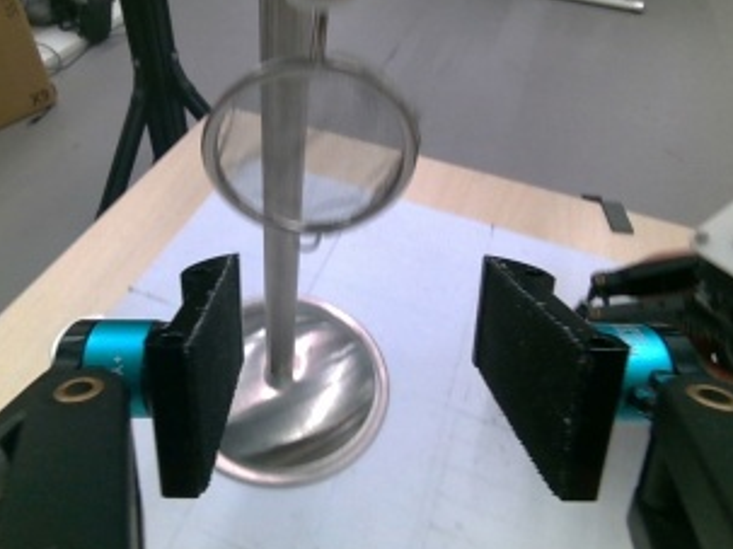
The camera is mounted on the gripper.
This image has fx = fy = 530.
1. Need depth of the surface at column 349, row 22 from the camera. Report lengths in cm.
223 cm.
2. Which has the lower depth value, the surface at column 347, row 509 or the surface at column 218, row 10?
The surface at column 347, row 509.
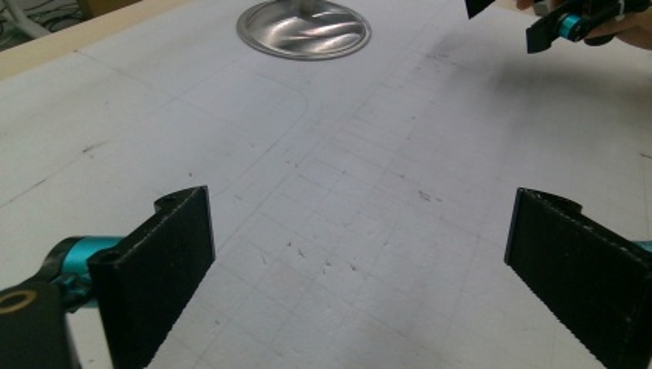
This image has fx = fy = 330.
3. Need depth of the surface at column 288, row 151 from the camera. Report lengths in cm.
24 cm.
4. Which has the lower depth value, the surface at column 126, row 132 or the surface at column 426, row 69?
The surface at column 126, row 132.
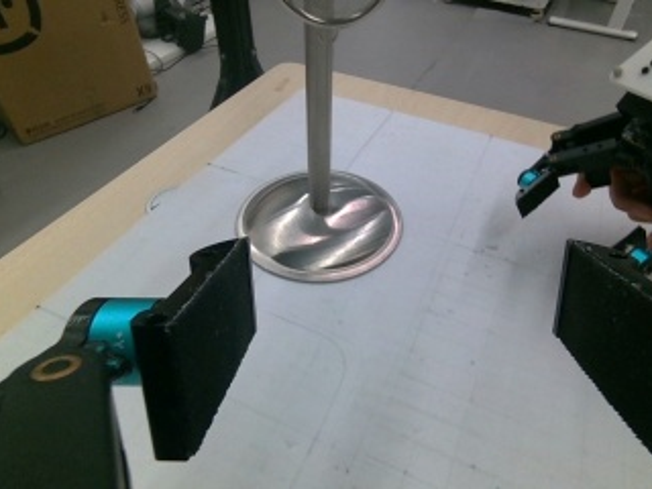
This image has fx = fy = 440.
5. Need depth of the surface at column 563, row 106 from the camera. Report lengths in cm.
183 cm.
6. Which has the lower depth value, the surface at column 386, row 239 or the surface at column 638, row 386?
The surface at column 638, row 386.
